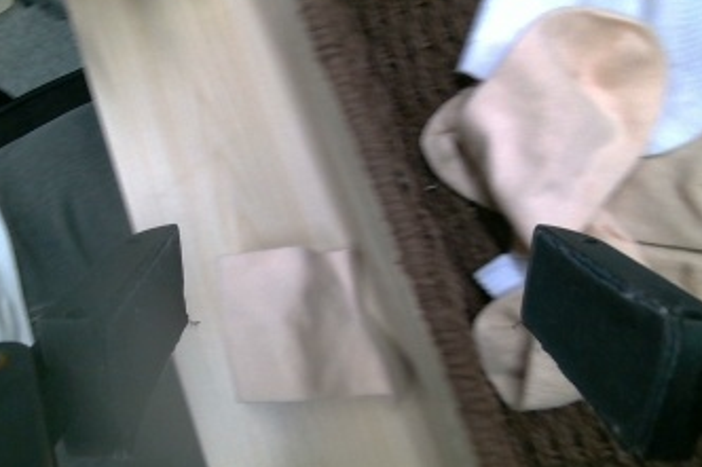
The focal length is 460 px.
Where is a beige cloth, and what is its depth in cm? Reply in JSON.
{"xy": [307, 349], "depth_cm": 26.7}
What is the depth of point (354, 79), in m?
0.161
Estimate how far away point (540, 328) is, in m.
0.090
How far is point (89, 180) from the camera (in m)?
0.405
